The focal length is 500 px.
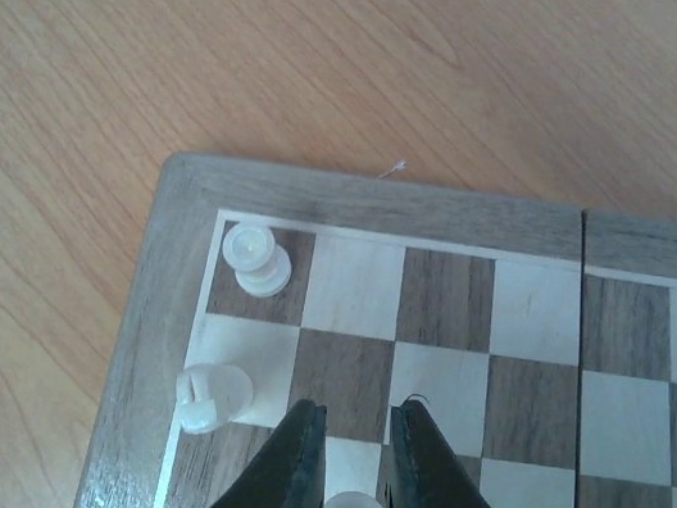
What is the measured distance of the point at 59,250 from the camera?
0.186 m

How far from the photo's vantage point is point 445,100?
0.672 feet

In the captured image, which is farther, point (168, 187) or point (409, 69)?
point (409, 69)

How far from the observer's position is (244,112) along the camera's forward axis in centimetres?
20.2

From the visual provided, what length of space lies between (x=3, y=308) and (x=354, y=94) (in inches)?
6.04

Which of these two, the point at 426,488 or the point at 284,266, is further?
the point at 284,266

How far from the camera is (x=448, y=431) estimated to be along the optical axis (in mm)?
149

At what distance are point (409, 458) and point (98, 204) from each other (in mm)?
165

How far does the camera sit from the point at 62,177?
0.635 ft

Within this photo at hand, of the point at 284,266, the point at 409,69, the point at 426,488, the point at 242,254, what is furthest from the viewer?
the point at 409,69

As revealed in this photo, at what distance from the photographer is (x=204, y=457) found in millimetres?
147

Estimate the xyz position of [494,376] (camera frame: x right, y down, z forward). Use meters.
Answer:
(0.048, 0.038, 0.153)

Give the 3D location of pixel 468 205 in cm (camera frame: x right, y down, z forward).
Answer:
(4.4, -1.6, 16.7)

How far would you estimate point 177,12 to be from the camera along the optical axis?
213 mm

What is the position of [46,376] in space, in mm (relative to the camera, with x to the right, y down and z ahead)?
(-100, 42, 175)

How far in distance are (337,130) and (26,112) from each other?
123 millimetres

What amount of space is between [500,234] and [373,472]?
85mm

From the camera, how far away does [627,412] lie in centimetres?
15.0

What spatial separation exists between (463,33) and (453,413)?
0.157m

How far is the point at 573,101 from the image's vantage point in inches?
8.12

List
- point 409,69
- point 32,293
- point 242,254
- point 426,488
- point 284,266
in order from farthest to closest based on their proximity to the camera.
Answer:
point 409,69 > point 32,293 > point 284,266 > point 242,254 > point 426,488

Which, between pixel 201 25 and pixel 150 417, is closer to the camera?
pixel 150 417

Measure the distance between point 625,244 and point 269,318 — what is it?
0.392ft
